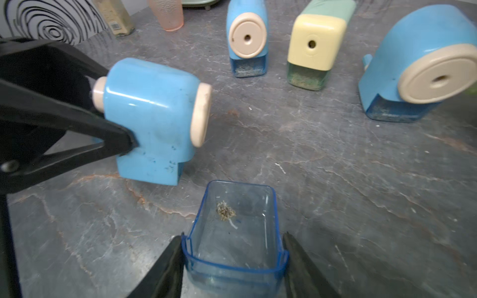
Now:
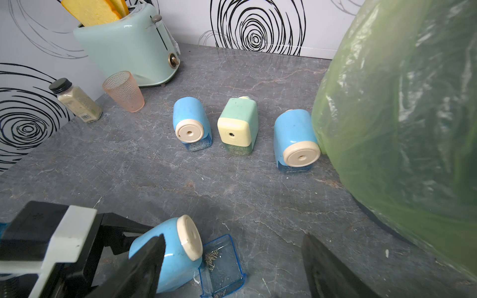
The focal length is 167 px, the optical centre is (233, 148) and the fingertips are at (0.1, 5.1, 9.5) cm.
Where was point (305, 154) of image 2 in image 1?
[452, 73]
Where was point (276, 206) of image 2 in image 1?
[359, 158]
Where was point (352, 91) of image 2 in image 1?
out of view
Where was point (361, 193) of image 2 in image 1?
out of view
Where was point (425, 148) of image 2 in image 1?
out of view
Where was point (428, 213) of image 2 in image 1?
out of view
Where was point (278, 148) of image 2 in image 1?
[390, 68]
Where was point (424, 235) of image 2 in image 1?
out of view
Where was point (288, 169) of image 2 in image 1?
[385, 111]
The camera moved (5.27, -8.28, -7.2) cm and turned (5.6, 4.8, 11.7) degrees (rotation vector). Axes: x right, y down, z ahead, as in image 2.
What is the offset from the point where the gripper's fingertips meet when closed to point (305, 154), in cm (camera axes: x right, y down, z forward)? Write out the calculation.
Match in image 1: (452, 73)
Lens distortion: small
Without the rotation = (452, 73) rotated by (-5.6, -4.8, -11.7) degrees = (394, 62)
Parallax in y = 62 - 154 = -92 px
Pixels from centre = 62 - 148 = -86 px
Depth = (focal length * move down - pixels from centre * move ahead) / parallax = (167 * (-8.28) - (-86) * (-7.2)) / (-92) = (-1382.76 - 619.2) / (-92) = -2001.96 / (-92) = 21.8 cm
Right of the camera = (x - centre x) * depth / focal length = (305 - 233) * 21.8 / 167 = 9.4 cm
Down from the camera = (y - centre y) * depth / focal length = (154 - 148) * 21.8 / 167 = 0.8 cm
Offset = (right, down, depth) - fingertips = (9.4, 0.8, 21.8) - (0.1, 5.1, 9.5) = (9.3, -4.3, 12.3) cm
Between the fingers? no
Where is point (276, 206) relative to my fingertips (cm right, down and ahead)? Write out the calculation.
Match in image 1: (359, 158)
Lens distortion: small
Without the rotation = (359, 158) rotated by (-5.6, -4.8, -11.7) degrees = (340, 150)
Parallax in x = 340 - 276 = 64 px
Pixels from centre = 340 - 233 = 107 px
Depth = (focal length * move right - pixels from centre * move ahead) / parallax = (167 * 5.27 - 107 * (-7.2)) / 64 = (880.09 - (-770.4)) / 64 = 1650.49 / 64 = 25.8 cm
Right of the camera: about 6.6 cm
Down from the camera: about 8.5 cm
Offset = (right, down, depth) - fingertips = (6.6, 8.5, 25.8) - (0.1, 5.1, 9.5) = (6.5, 3.4, 16.3) cm
Between the fingers? no
